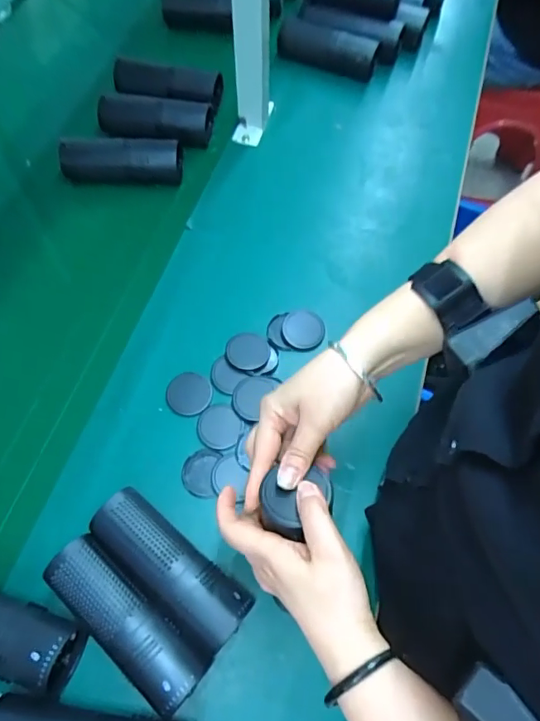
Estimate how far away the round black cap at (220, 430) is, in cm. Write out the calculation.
Endpoints: (196, 427), (243, 427)
Physical size ≈ 5.2 cm
Size in pixels = 243 - 196 = 47 px
Focal length ≈ 500 px
Distance from the camera = focal length · physical size / size in pixels = 500 · 5.2 / 47 = 55.3 cm
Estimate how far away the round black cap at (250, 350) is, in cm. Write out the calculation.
Endpoints: (224, 352), (270, 352)
Physical size ≈ 5.3 cm
Size in pixels = 270 - 224 = 46 px
Distance from the camera = focal length · physical size / size in pixels = 500 · 5.3 / 46 = 57.6 cm
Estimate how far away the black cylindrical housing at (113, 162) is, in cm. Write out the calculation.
Endpoints: (58, 159), (182, 163)
Physical size ≈ 17.3 cm
Size in pixels = √((182 - 58)² + (163 - 159)²) = 124 px
Distance from the camera = focal length · physical size / size in pixels = 500 · 17.3 / 124 = 69.8 cm
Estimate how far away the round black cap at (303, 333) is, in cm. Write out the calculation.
Endpoints: (281, 330), (325, 330)
Physical size ≈ 5.3 cm
Size in pixels = 325 - 281 = 44 px
Distance from the camera = focal length · physical size / size in pixels = 500 · 5.3 / 44 = 60.2 cm
